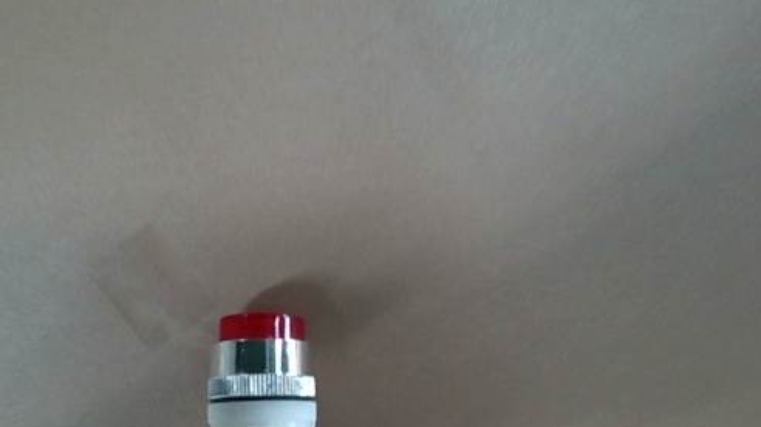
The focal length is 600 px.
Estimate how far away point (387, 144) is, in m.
0.16
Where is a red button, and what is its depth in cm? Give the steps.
Location: (246, 327)
Edge pixels: (220, 327), (303, 325)
Apparent span = sqrt((303 - 220)^2 + (327 - 325)^2) = 83 px
True span: about 2.1 cm
Depth = focal length * true span / apparent span = 600 * 2.1 / 83 = 15.2 cm
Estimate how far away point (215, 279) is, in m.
0.17
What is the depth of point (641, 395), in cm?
17.2
